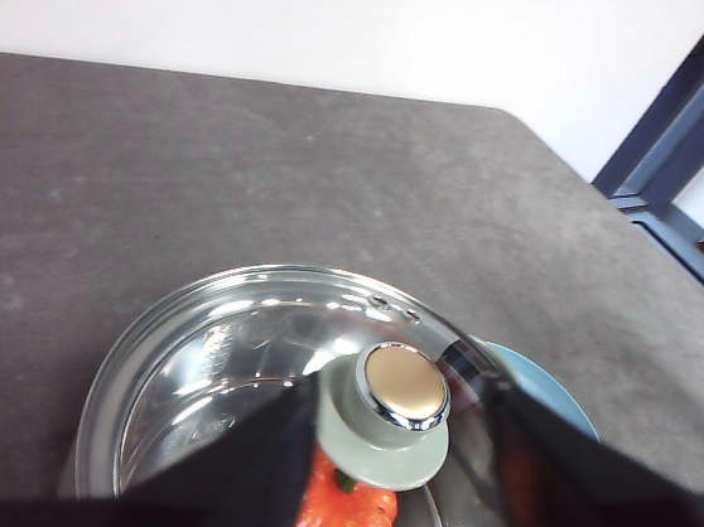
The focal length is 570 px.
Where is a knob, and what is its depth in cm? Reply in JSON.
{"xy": [396, 399], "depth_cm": 23.7}
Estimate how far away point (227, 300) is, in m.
0.315
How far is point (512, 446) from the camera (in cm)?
10.8
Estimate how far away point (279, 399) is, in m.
0.113
